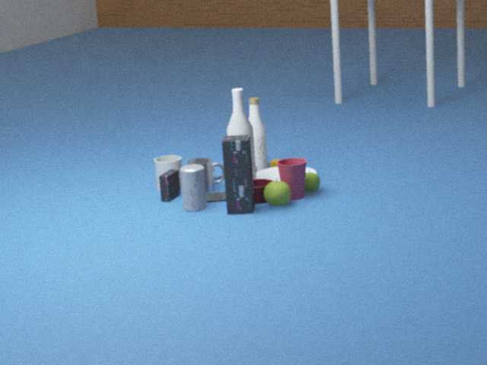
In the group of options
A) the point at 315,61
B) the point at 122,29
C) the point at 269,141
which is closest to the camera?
the point at 269,141

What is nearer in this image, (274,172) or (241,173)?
(241,173)

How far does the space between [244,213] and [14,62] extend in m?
3.253

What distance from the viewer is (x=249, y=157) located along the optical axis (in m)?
3.068

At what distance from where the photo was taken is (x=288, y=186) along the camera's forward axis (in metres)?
3.130

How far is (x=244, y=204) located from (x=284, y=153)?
0.668 m

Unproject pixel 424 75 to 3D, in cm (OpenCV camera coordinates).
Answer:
(78.1, -46.2, 486.9)

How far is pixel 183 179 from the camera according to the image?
3.134 meters

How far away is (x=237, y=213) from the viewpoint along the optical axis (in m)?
3.095

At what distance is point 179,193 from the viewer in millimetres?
3319

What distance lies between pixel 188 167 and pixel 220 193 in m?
0.180

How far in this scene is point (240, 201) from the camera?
3085 mm

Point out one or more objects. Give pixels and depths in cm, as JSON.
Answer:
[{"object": "box", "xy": [238, 174], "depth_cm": 306.5}, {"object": "cup", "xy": [293, 176], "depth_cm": 316.2}]

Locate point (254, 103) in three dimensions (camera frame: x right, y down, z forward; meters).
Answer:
(0.034, -0.241, 3.455)

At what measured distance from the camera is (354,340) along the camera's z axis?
223.2 centimetres

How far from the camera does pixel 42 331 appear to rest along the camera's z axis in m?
2.383

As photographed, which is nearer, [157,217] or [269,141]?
[157,217]

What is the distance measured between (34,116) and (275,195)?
1.778 metres
